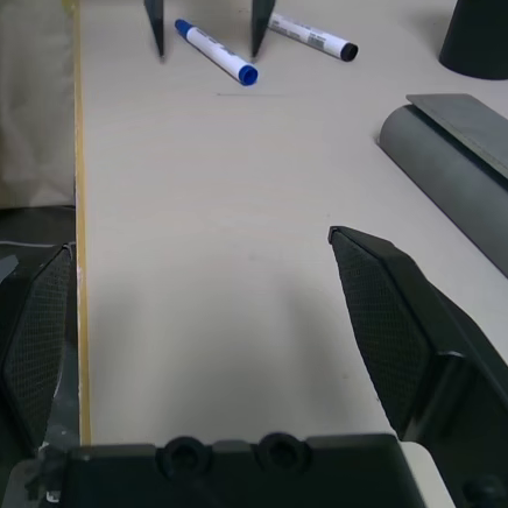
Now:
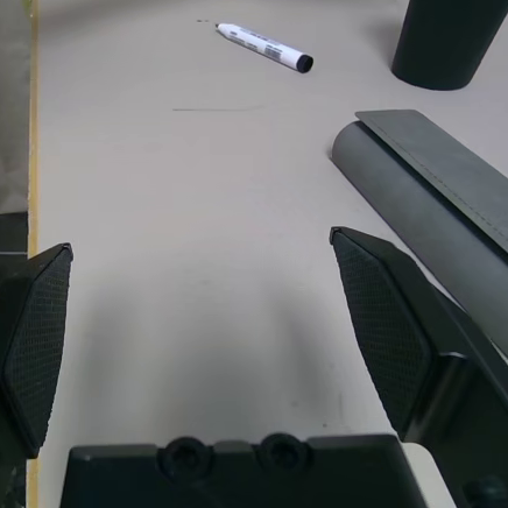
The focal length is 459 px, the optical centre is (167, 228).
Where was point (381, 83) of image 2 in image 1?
[428, 72]
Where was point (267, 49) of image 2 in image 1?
[310, 38]
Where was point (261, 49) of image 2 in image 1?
[304, 38]
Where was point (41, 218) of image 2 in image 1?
[90, 193]
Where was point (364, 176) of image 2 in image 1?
[414, 160]
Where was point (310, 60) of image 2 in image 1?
[355, 48]
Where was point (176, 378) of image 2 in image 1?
[230, 346]
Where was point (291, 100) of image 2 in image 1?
[336, 88]
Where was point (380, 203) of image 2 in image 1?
[432, 186]
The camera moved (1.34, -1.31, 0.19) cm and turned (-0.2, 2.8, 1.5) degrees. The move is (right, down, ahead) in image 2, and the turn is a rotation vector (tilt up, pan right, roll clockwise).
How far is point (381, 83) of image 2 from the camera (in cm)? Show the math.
Match in image 1: (428, 72)
Lens distortion: small
Corrected for the turn = (428, 72) rotated by (0.2, -2.8, -1.5) degrees = (395, 68)
Shift in y = 68 - 83 = -15 px
Pixels from centre = 68 - 228 = -160 px
Depth = (focal length * move down - pixels from centre * move ahead) / shift = (459 * (-1.31) - (-160) * 0.19) / (-15) = (-601.29 - (-30.4)) / (-15) = -570.89 / (-15) = 38.1 cm
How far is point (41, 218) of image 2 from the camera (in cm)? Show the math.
Match in image 1: (90, 193)
Lens distortion: small
Corrected for the turn = (90, 193) rotated by (0.2, -2.8, -1.5) degrees = (66, 193)
Shift in x = 66 - 41 = 25 px
Pixels from centre = 66 - 167 = -101 px
Depth = (focal length * move right - pixels from centre * move ahead) / shift = (459 * 1.34 - (-101) * 0.19) / 25 = (615.06 - (-19.19)) / 25 = 634.25 / 25 = 25.4 cm
